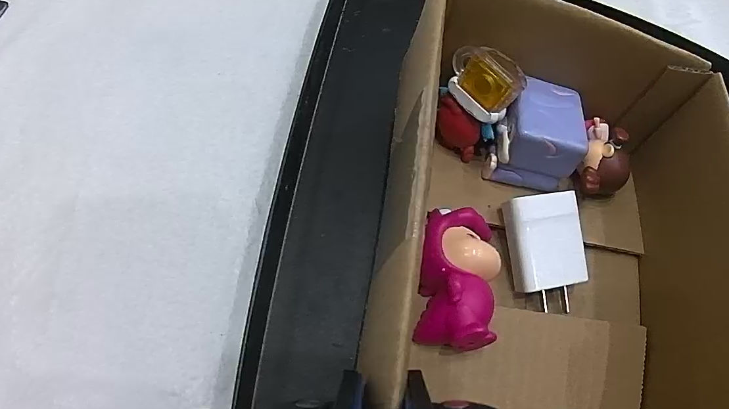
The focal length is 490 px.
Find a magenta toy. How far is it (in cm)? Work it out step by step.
Pixel: (459, 258)
Edges: (453, 348), (468, 207)
Size in the image = sqrt((468 - 453)**2 + (348 - 207)**2) = 142 px
Physical size ~ 6.5 cm
Distance = focal length * physical size / size in the image = 490 * 6.5 / 142 = 22.4 cm
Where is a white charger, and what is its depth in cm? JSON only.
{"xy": [543, 228], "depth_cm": 23.2}
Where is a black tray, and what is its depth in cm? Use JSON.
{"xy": [321, 234], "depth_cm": 25.2}
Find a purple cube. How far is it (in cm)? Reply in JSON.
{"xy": [543, 142], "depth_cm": 22.5}
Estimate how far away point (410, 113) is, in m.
0.185
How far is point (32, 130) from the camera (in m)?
0.253
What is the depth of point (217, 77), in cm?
27.5
